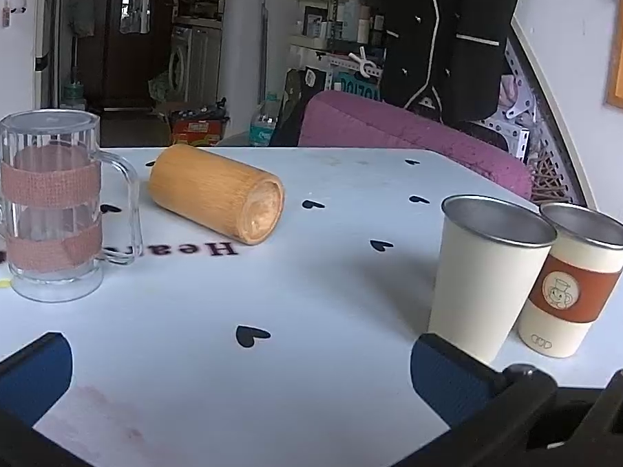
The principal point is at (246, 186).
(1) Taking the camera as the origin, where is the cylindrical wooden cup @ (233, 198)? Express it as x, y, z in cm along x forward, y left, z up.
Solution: (45.8, 0.7, 1.6)
